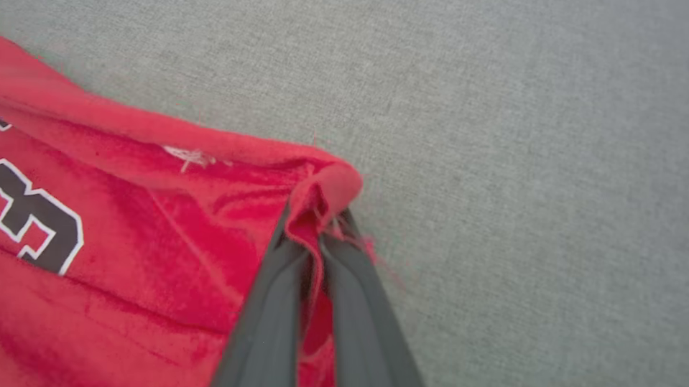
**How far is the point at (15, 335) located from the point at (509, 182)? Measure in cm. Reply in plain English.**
Taking depth into account, the point at (15, 335) and the point at (509, 182) are 25.5 centimeters apart.

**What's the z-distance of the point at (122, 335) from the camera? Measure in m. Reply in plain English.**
From where the picture was taken, the point at (122, 335) is about 0.155 meters away.

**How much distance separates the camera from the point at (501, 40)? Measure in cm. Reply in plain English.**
In this image, the depth of the point at (501, 40) is roughly 21.4 centimeters.

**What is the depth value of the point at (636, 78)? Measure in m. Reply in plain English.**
Looking through the camera, the point at (636, 78) is about 0.210 meters away.

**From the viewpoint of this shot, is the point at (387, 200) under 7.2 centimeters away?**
no

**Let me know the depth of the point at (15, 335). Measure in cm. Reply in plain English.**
The z-distance from the camera to the point at (15, 335) is 15.3 centimeters.

